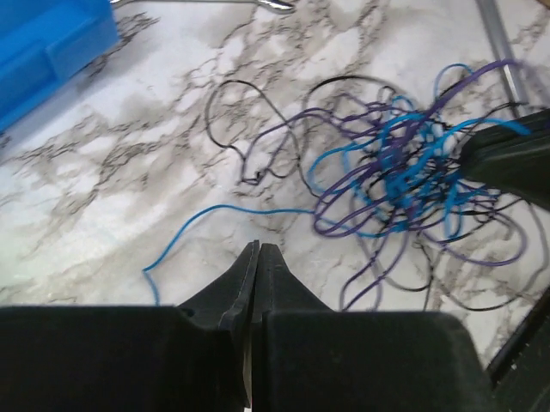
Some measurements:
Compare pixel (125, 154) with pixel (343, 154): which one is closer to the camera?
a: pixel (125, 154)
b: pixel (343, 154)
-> a
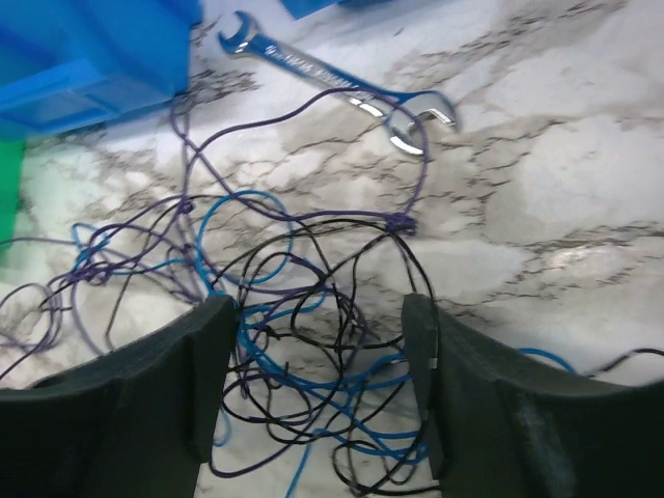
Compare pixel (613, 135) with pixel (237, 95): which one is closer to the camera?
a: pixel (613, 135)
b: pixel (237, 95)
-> a
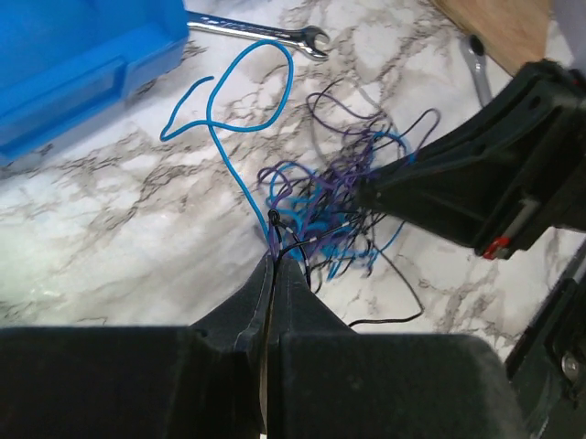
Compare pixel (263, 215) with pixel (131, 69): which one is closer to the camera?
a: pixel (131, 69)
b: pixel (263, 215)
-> a
